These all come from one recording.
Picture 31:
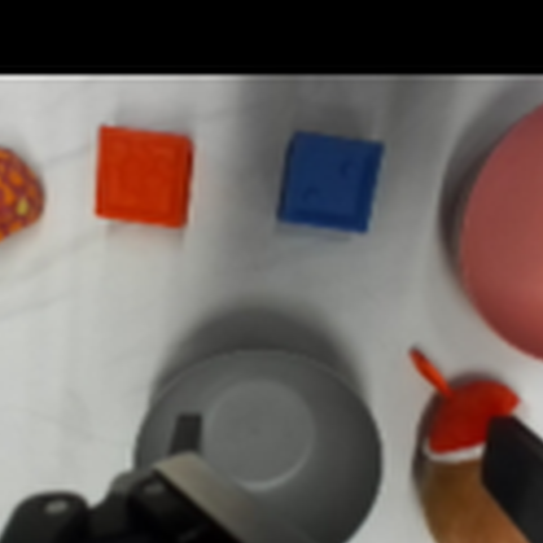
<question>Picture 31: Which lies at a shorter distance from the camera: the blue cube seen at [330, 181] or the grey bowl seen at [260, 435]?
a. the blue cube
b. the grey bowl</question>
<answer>a. the blue cube</answer>
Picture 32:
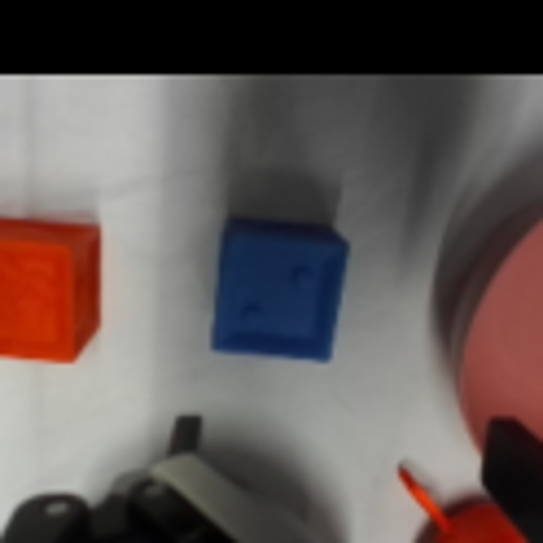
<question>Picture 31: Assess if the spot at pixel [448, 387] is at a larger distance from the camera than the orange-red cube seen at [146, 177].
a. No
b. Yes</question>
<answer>b. Yes</answer>
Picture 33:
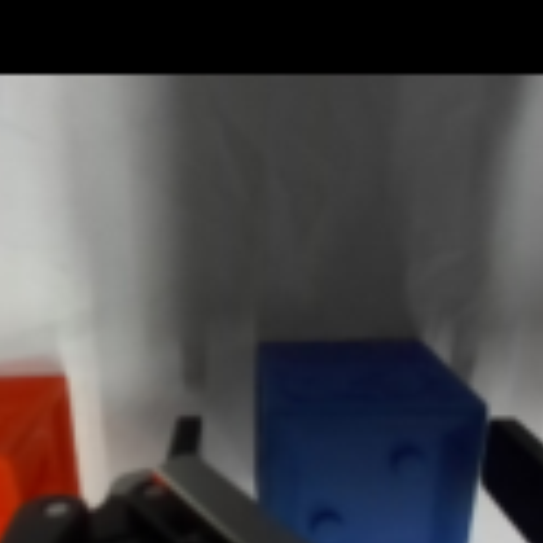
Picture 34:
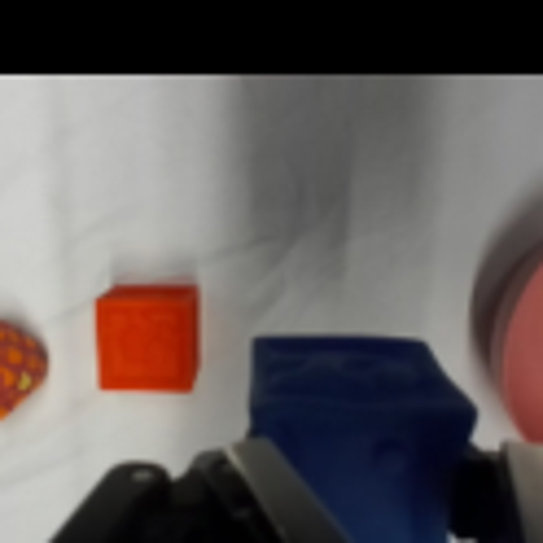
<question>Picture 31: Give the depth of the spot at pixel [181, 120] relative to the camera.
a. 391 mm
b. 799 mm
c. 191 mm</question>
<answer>a. 391 mm</answer>
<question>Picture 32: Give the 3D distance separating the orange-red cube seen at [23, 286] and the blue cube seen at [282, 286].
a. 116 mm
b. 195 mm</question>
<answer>a. 116 mm</answer>
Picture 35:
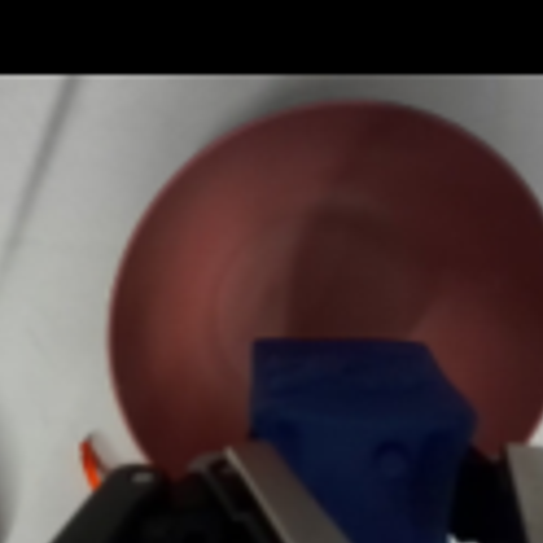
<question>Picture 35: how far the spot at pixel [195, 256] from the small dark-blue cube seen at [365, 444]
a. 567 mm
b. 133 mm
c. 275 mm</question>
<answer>b. 133 mm</answer>
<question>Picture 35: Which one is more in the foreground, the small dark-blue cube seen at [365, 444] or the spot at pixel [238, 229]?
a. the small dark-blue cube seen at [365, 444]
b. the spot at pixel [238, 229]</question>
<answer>a. the small dark-blue cube seen at [365, 444]</answer>
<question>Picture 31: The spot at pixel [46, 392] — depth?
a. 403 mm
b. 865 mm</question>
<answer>a. 403 mm</answer>
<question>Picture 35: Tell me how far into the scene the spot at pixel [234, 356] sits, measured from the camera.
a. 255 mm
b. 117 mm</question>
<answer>a. 255 mm</answer>
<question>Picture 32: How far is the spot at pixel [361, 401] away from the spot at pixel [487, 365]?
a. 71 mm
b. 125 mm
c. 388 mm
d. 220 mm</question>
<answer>a. 71 mm</answer>
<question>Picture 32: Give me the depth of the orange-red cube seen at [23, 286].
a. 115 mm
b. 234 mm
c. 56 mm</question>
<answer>b. 234 mm</answer>
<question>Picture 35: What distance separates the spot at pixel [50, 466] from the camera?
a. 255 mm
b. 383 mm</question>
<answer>a. 255 mm</answer>
